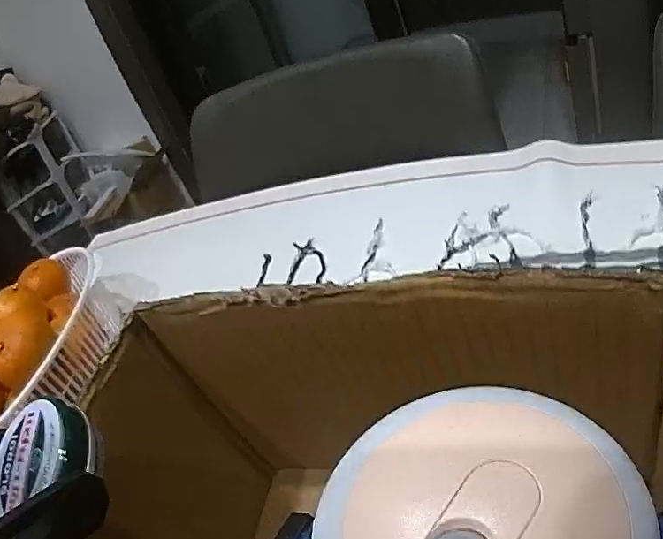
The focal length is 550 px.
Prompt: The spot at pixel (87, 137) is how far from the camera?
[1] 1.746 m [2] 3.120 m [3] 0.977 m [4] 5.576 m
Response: [1] 1.746 m

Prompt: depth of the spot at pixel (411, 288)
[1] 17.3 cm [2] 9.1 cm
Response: [1] 17.3 cm

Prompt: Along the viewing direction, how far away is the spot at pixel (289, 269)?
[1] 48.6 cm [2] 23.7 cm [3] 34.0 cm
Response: [1] 48.6 cm

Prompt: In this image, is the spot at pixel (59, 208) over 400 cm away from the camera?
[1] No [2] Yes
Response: [1] No

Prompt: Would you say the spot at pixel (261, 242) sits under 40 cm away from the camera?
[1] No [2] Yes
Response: [1] No

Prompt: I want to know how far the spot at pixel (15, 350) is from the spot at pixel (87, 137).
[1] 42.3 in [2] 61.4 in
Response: [2] 61.4 in

